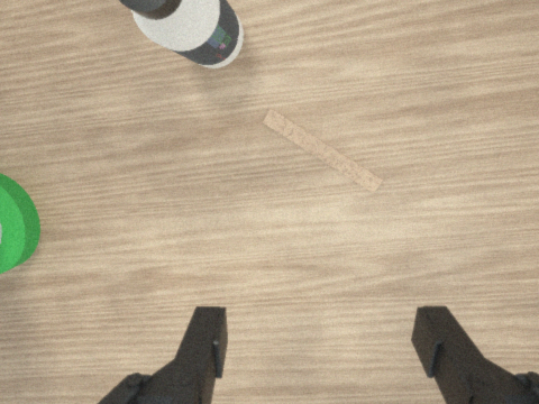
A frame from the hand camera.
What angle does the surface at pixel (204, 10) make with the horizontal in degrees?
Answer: 66°.
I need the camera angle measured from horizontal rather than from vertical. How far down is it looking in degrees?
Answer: 76°.
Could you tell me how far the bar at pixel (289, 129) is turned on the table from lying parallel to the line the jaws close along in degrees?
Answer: 32°.
